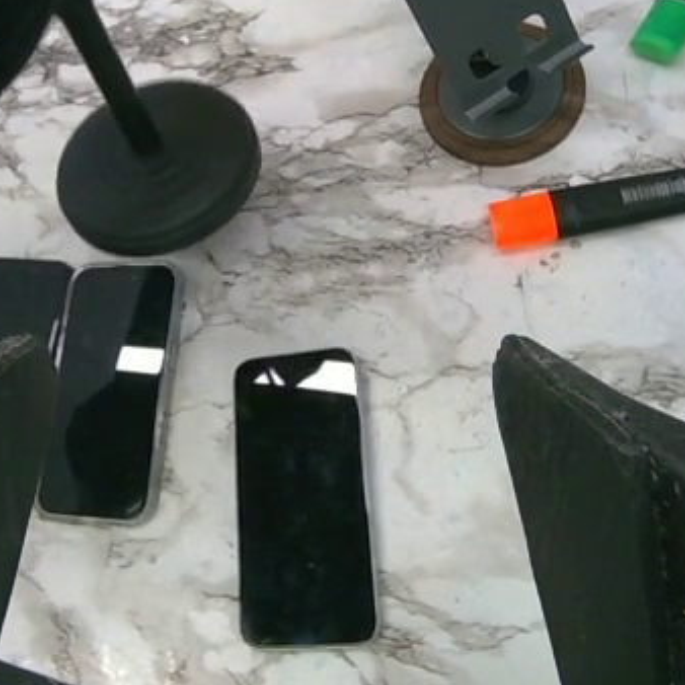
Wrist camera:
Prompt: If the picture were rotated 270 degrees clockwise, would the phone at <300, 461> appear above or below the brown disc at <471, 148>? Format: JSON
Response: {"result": "below"}

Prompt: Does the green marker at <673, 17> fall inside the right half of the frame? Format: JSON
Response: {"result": "yes"}

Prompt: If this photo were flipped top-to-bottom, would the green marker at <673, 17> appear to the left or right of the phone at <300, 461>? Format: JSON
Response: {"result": "right"}

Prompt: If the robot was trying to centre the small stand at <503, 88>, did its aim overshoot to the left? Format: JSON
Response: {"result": "yes"}

